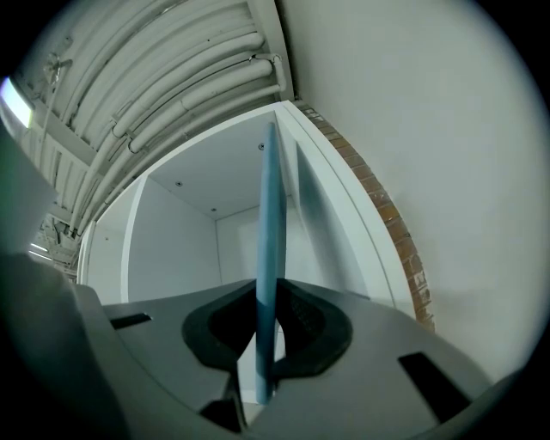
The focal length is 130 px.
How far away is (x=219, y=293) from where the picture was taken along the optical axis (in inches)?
2.73

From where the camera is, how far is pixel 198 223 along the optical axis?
0.317 m

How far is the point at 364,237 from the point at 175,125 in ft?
3.415

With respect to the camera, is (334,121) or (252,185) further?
(334,121)

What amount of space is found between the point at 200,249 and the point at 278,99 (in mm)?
1097

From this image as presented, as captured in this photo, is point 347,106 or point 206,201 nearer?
point 206,201

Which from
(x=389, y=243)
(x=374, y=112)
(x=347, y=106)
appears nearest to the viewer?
(x=389, y=243)

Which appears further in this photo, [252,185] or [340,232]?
[252,185]

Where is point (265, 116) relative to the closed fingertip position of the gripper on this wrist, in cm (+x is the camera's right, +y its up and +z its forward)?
(-0.4, 20.3, 5.9)

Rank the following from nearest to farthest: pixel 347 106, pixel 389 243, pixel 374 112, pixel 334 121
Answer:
pixel 389 243 < pixel 374 112 < pixel 347 106 < pixel 334 121

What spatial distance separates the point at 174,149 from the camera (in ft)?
0.608

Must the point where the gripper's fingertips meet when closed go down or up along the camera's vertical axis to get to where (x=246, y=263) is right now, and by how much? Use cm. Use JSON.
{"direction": "down", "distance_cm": 7.3}

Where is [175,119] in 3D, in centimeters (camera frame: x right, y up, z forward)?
(-57.2, 57.3, 54.9)

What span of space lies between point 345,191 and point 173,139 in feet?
3.340

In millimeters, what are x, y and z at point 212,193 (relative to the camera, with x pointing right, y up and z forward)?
(-143, 55, 290)

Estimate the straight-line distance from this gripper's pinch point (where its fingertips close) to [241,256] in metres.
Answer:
0.259

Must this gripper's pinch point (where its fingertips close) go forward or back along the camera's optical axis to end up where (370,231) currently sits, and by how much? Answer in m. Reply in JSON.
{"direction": "back", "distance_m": 0.032}

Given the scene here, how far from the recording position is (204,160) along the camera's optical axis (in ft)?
0.671

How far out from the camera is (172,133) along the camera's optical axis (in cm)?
64.2

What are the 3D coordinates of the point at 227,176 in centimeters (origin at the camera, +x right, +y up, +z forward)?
(-9.4, 8.4, 25.5)

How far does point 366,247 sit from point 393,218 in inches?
16.83

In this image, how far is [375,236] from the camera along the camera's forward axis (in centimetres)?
7.3

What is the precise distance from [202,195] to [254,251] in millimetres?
196

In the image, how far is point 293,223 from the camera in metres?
0.347

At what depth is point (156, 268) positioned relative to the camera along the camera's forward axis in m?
0.162

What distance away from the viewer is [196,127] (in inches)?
25.61

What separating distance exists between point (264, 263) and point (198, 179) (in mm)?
235
